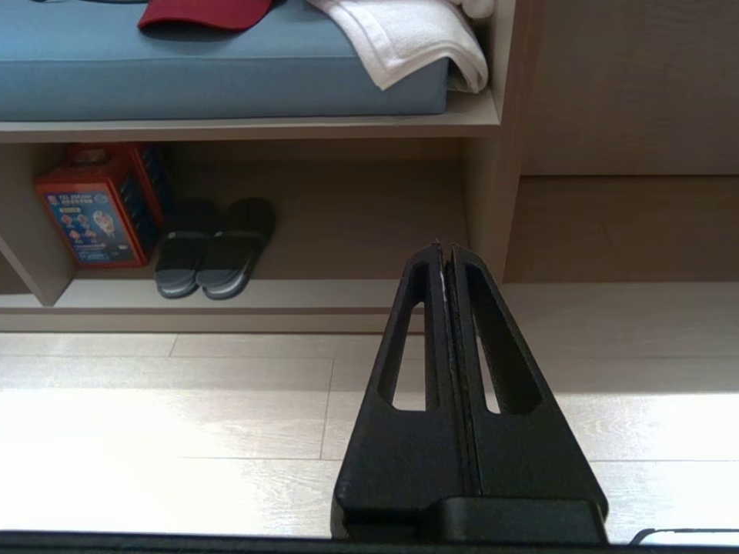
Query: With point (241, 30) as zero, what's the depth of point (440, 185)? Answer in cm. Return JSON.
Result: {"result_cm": 49.3}
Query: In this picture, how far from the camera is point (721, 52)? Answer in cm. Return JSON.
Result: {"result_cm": 104.3}
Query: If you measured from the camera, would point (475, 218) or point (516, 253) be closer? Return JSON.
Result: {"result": "point (475, 218)"}
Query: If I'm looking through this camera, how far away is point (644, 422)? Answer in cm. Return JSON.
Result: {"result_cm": 78.8}
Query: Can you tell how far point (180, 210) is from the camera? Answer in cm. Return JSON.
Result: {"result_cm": 108.6}
